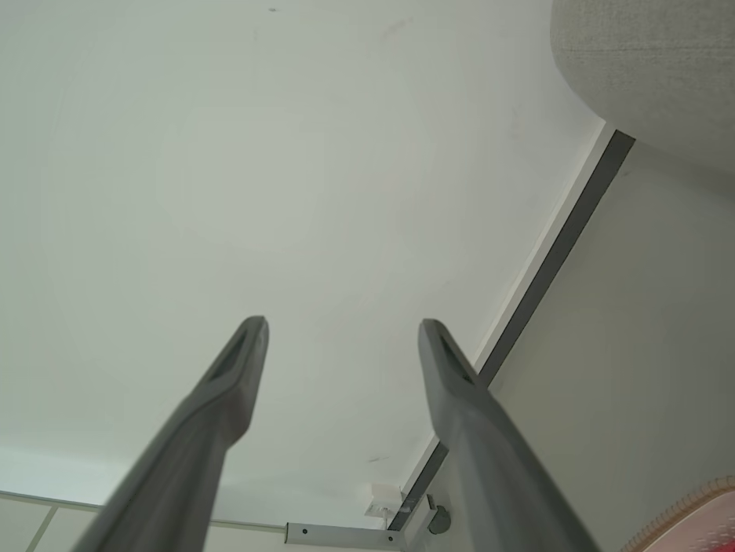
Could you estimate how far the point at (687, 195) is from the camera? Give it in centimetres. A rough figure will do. 54 centimetres.
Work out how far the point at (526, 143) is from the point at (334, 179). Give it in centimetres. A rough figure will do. 31 centimetres.
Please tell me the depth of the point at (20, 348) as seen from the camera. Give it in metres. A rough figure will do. 0.71 metres.
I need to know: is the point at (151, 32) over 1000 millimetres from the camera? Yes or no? No.
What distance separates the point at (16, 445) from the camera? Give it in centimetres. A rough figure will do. 84 centimetres.
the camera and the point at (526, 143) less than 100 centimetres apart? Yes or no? Yes.
